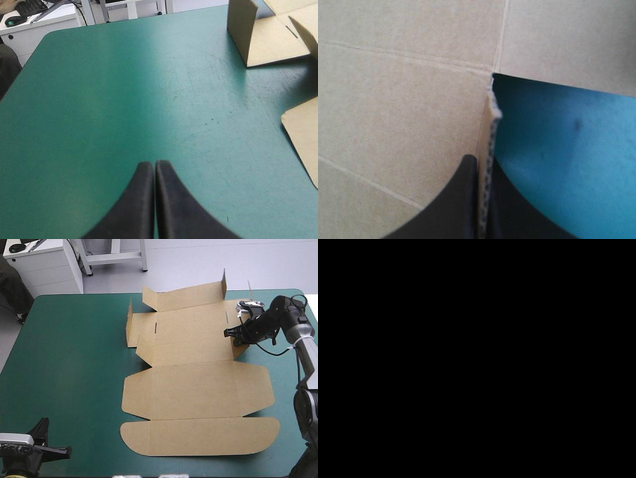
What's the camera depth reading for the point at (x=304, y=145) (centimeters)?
about 29.1 centimeters

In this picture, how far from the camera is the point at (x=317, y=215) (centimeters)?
about 24.2 centimeters

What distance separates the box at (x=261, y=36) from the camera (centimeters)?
about 48.1 centimeters

